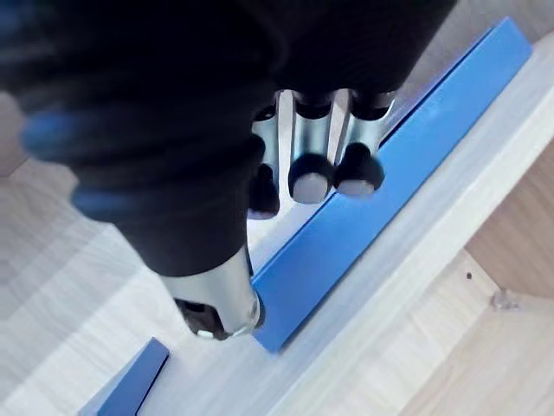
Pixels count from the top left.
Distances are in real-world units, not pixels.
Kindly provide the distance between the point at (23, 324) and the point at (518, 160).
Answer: 59.6 centimeters
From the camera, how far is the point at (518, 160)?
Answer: 14.2 centimeters
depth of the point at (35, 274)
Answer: 38.8 centimeters
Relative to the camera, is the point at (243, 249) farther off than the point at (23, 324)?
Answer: no
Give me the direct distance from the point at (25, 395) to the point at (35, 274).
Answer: 18.9 centimeters
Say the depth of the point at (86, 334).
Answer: 40.4 centimeters
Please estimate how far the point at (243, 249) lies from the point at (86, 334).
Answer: 46.4 centimeters
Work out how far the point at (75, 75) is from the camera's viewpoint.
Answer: 4.2 centimeters
